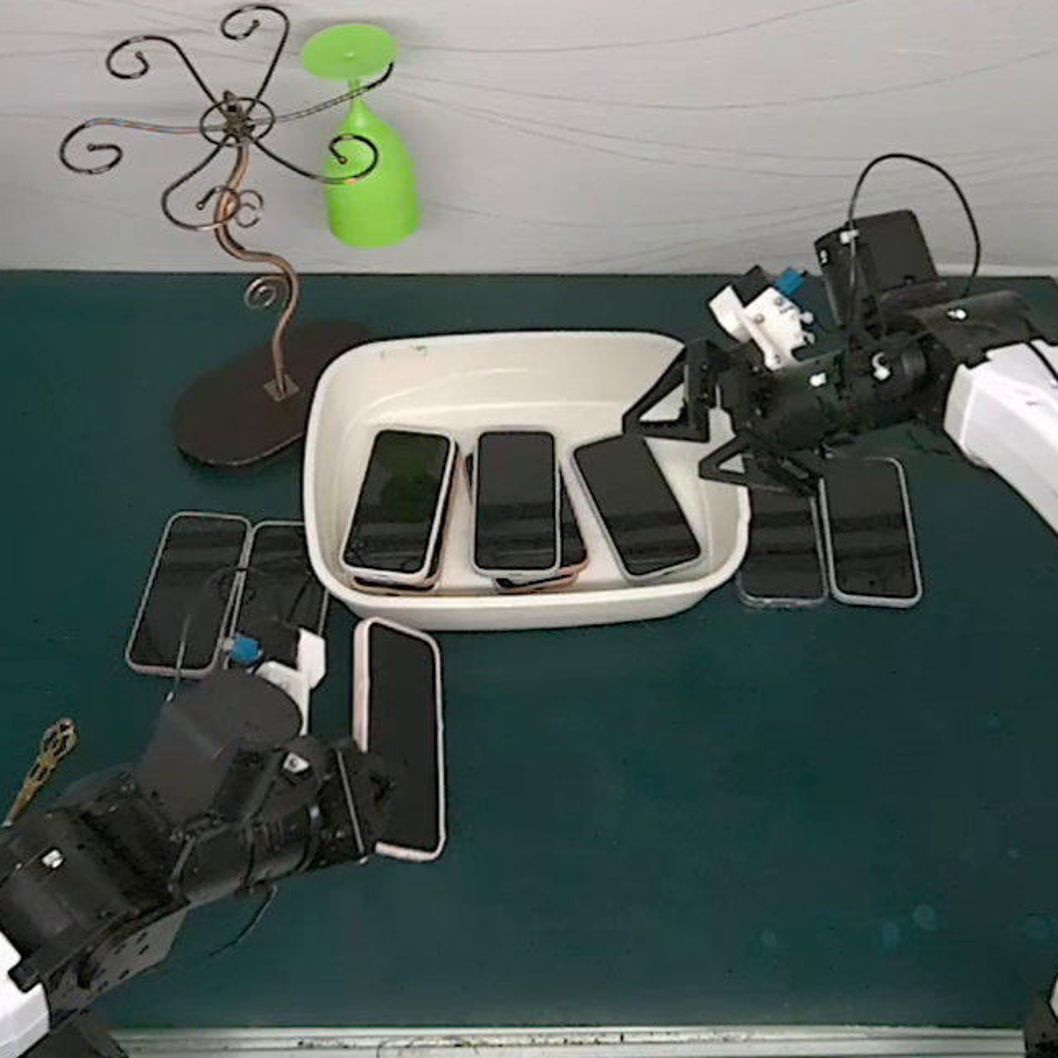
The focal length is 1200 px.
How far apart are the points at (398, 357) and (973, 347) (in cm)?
56.3
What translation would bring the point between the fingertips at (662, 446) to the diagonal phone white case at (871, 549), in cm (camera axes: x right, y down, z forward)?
20.0, 9.4, 15.0
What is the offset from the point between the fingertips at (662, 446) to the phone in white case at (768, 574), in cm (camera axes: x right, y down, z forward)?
11.0, 11.3, 13.9
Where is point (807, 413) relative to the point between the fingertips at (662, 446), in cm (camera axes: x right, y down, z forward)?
7.7, -2.5, -10.4
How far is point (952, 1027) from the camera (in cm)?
80.3
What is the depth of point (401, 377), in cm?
108.6
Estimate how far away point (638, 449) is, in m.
1.09
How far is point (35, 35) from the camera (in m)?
1.02
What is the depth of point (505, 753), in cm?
91.5
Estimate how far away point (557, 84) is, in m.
1.10
